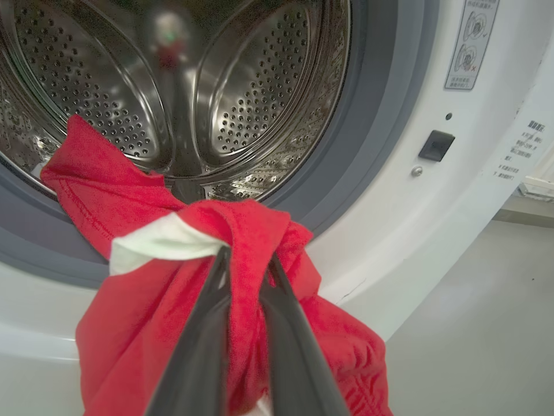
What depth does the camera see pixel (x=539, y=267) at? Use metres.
around 1.218 m
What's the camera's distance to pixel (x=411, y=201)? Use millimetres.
around 244 mm
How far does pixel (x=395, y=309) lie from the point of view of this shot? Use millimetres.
around 289 mm
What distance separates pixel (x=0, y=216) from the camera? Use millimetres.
around 170 mm
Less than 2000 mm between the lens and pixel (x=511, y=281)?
yes
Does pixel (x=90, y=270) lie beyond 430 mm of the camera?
no
